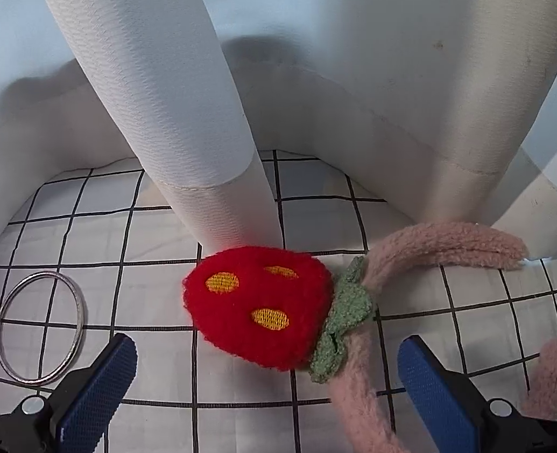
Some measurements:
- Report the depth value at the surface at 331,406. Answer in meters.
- 0.138 meters
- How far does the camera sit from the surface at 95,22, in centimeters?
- 6.6 centimeters
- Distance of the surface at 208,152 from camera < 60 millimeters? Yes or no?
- No
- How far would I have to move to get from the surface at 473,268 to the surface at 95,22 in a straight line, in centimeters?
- 22.1 centimeters
